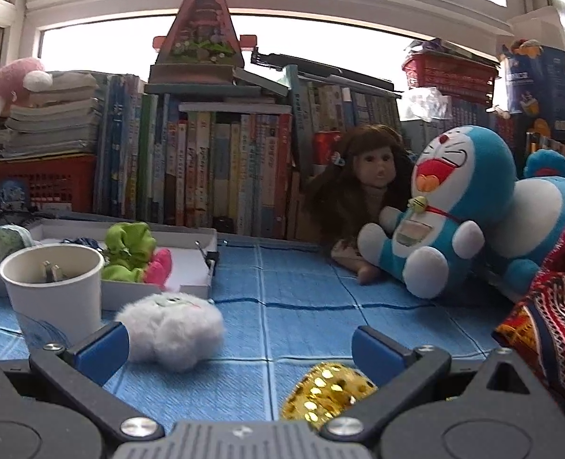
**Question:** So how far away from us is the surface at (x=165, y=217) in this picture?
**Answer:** 64.6 centimeters

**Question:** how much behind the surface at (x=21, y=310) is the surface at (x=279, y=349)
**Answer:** 11.6 centimeters

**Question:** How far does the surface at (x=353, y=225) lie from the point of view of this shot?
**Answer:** 53.3 centimeters

